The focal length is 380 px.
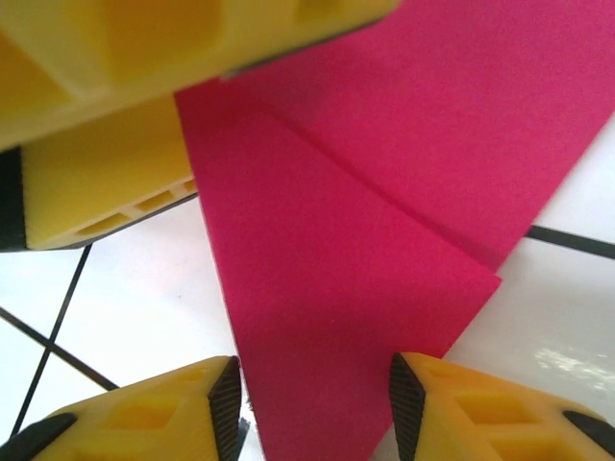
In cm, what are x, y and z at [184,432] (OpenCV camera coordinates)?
(-2.0, 3.3, 6.3)

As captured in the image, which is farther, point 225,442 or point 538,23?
point 538,23

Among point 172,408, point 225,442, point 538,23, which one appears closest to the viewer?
point 172,408

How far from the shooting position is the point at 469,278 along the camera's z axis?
10.4 cm

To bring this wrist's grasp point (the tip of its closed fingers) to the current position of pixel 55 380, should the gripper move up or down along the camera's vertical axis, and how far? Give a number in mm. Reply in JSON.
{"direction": "down", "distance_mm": 27}

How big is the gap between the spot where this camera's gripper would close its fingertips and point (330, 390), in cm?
1.3

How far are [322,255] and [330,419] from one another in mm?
44

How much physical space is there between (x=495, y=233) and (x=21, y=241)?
11.1 centimetres

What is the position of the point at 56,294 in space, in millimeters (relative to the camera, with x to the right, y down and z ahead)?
(-113, 27, 169)

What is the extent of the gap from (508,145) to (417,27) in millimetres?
50

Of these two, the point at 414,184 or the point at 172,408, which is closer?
the point at 172,408

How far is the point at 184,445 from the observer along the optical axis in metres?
0.063

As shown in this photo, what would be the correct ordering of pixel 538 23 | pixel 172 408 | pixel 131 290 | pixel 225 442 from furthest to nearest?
pixel 131 290
pixel 538 23
pixel 225 442
pixel 172 408

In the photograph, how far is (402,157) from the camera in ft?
0.376

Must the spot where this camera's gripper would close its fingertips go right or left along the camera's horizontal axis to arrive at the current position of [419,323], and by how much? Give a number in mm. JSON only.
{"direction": "right", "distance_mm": 28}

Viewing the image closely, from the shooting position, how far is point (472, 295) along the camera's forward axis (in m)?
0.103

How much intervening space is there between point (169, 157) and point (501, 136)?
91 millimetres

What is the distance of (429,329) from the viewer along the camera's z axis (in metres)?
0.103

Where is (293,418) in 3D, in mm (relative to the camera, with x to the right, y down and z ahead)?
(-4, 49, 102)

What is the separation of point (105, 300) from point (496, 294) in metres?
0.147

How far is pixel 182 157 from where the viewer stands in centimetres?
7.3

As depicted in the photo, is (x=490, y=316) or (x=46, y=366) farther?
(x=46, y=366)

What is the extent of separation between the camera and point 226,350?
0.433 feet

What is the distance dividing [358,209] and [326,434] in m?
0.062

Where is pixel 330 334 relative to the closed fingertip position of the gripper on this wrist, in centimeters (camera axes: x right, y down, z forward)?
(0.4, -0.7, 1.0)

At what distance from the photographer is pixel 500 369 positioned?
0.100m

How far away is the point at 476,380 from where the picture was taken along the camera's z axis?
0.242 ft
